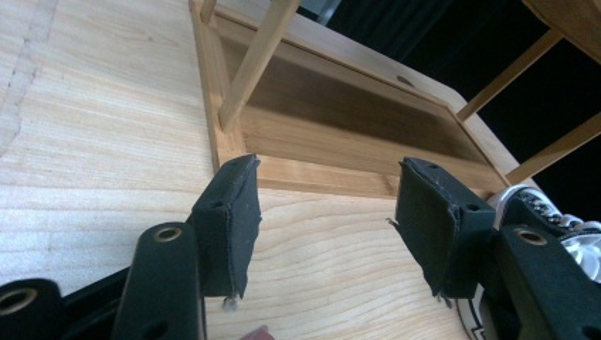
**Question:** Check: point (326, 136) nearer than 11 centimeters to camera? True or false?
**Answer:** False.

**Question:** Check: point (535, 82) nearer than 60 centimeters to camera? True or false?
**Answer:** False.

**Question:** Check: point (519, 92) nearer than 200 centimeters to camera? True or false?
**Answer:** True.

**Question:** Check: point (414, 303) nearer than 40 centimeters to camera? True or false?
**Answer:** True.

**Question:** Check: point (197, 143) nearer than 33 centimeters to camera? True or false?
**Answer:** True.

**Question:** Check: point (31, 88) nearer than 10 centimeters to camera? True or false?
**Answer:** False.

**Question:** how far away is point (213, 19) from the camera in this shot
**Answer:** ~29.6 centimeters.

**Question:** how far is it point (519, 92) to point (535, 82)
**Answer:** ~5.5 centimeters.

